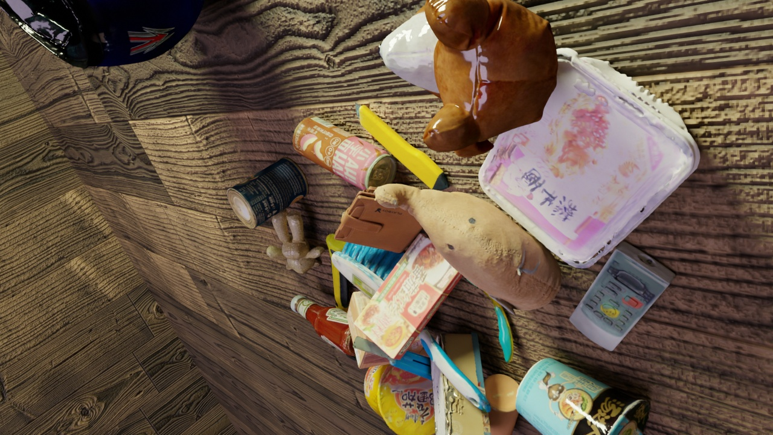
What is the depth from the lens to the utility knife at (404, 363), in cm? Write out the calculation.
Edges: (353, 342), (430, 369)
Real size across the line of sight ≈ 11.5 cm
Size in the image = sqrt((430 - 353)^2 + (369 - 342)^2) = 82 px
Focal length ≈ 550 px
Depth = focal length * real size / size in the image = 550 * 11.5 / 82 = 77.1 cm
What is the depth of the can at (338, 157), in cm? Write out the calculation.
Edges: (294, 129), (394, 179)
Real size across the line of sight ≈ 14.7 cm
Size in the image = sqrt((394 - 294)^2 + (179 - 129)^2) = 112 px
Depth = focal length * real size / size in the image = 550 * 14.7 / 112 = 72.2 cm
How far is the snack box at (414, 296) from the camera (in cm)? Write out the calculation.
Edges: (441, 255), (374, 343)
Real size across the line of sight ≈ 14.5 cm
Size in the image = sqrt((441 - 374)^2 + (343 - 255)^2) = 111 px
Depth = focal length * real size / size in the image = 550 * 14.5 / 111 = 71.8 cm
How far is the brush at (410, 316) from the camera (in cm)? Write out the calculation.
Edges: (353, 340), (490, 409)
Real size across the line of sight ≈ 21.3 cm
Size in the image = sqrt((490 - 353)^2 + (409 - 340)^2) = 153 px
Depth = focal length * real size / size in the image = 550 * 21.3 / 153 = 76.6 cm
